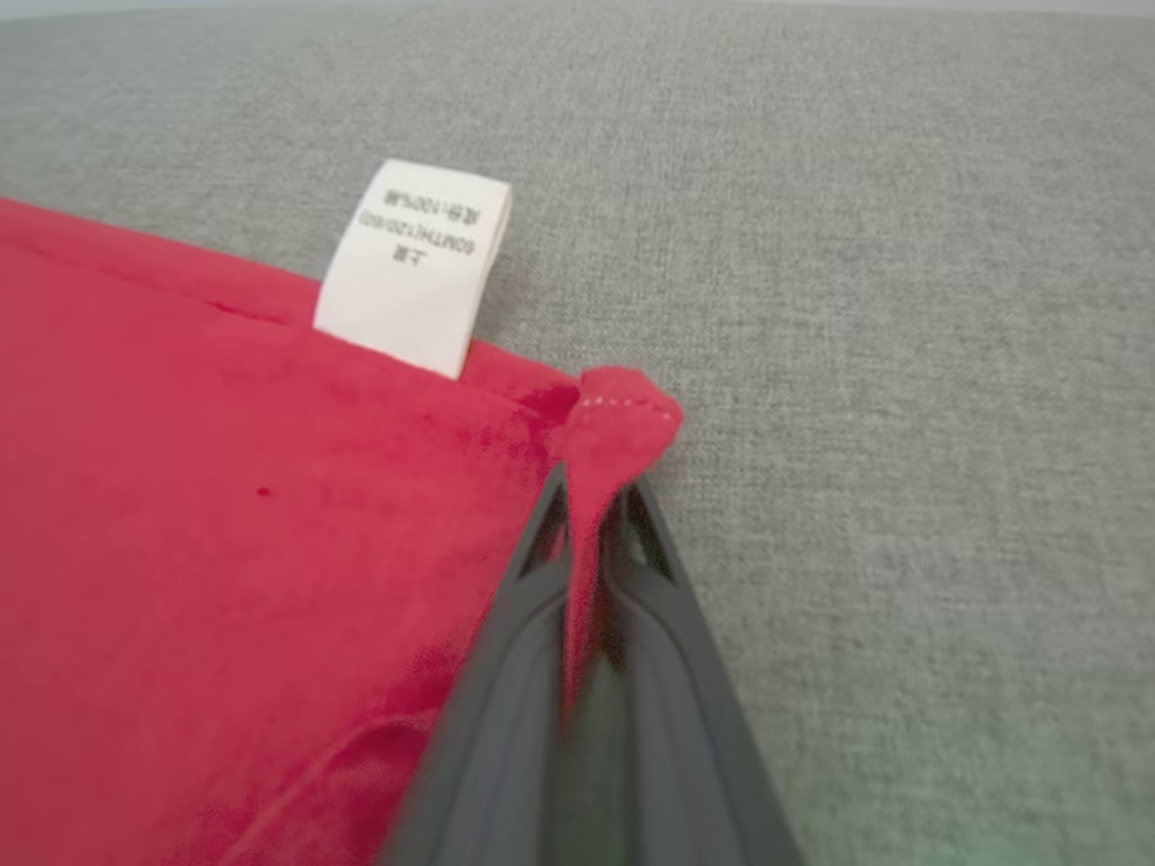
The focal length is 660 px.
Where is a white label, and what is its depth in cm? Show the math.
Pixel: (415, 265)
Opposite edges: (384, 352), (441, 167)
Apparent size = sqrt((441 - 384)^2 + (352 - 167)^2) = 194 px
Real size: about 3.2 cm
Distance = focal length * real size / apparent size = 660 * 3.2 / 194 = 10.9 cm
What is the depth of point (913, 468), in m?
0.099
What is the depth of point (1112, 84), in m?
0.166
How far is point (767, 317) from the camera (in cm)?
11.8
